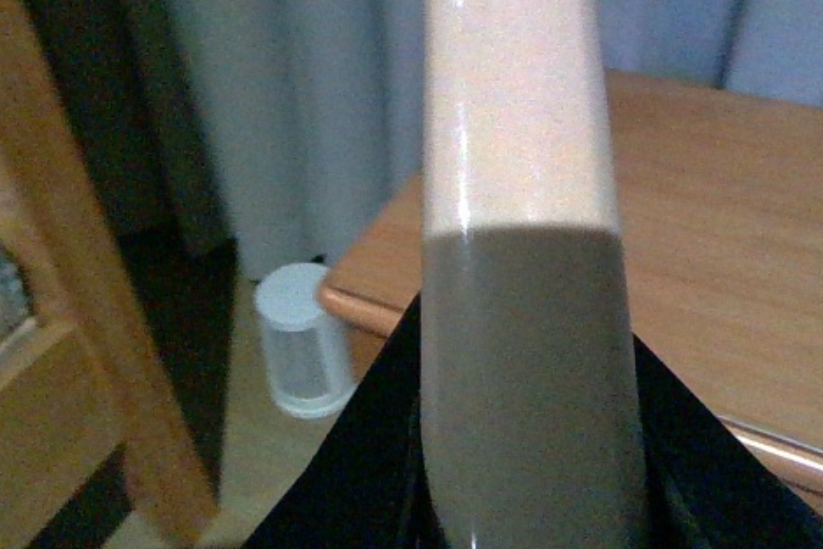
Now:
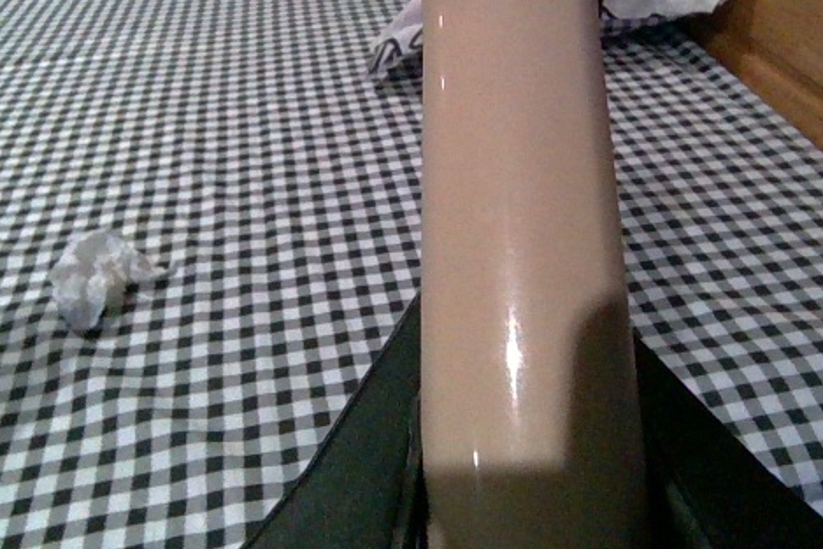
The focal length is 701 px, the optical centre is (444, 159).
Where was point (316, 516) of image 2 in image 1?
on the gripper
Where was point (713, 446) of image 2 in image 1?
on the gripper
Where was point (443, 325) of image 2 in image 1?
moved
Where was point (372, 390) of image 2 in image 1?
on the gripper
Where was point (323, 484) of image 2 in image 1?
on the gripper
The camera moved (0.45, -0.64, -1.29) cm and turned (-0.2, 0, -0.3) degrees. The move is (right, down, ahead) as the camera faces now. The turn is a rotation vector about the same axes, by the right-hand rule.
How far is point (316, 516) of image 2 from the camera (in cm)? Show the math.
In image 1: it moves with the camera, so can't triangulate
Depth ≈ 6.1 cm
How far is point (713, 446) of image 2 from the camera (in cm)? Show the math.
In image 1: it moves with the camera, so can't triangulate
Depth ≈ 7.0 cm
